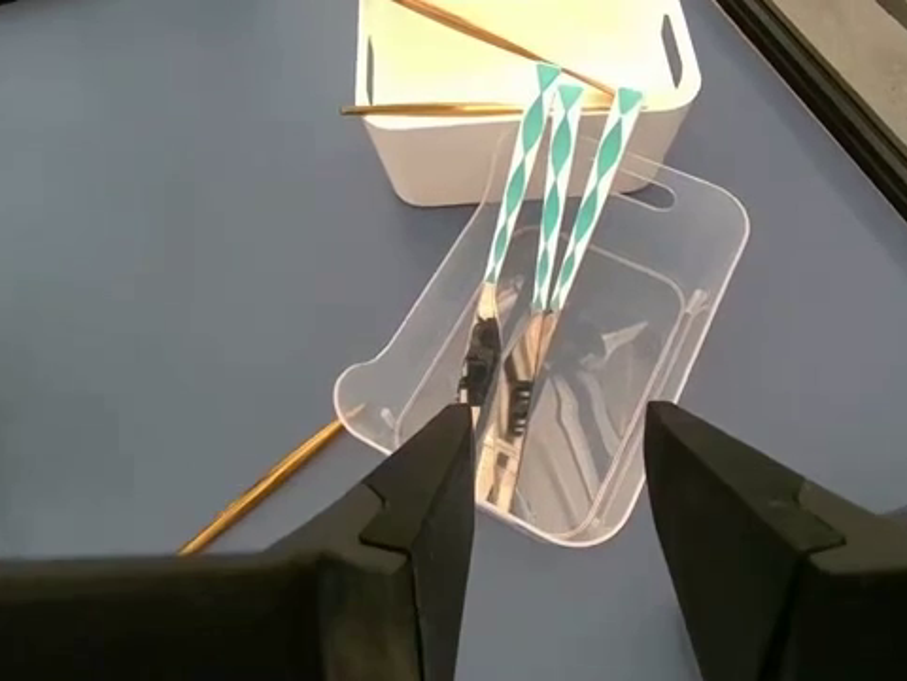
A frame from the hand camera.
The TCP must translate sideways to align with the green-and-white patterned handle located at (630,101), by 57 millimetres to the right.
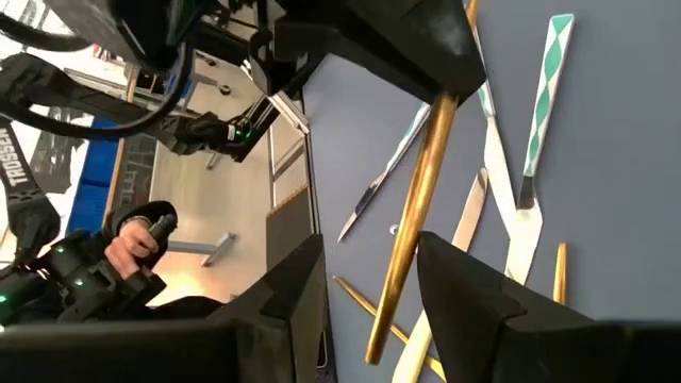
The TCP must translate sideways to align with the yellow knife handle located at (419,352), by 59 millimetres to the right.
